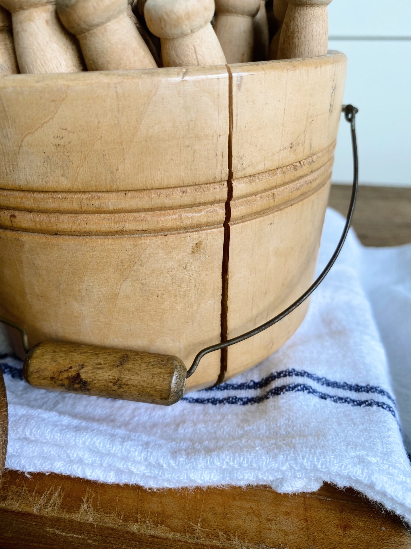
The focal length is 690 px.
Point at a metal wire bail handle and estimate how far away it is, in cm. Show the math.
Pixel: (325, 271)
Edge pixels: (191, 375), (358, 109)
Apparent size = sqrt((358 - 191)^2 + (375 - 109)^2) = 314 px
Physical size ≈ 12.1 cm
Distance = focal length * physical size / apparent size = 690 * 12.1 / 314 = 26.6 cm
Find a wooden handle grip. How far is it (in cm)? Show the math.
Pixel: (106, 372)
Edge pixels: (24, 362), (184, 382)
Apparent size = sqrt((184 - 24)^2 + (382 - 362)^2) = 161 px
Physical size ≈ 5.5 cm
Distance = focal length * physical size / apparent size = 690 * 5.5 / 161 = 23.6 cm
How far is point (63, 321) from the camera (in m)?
0.25
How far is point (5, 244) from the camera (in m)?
0.24
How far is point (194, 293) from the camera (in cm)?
24.5
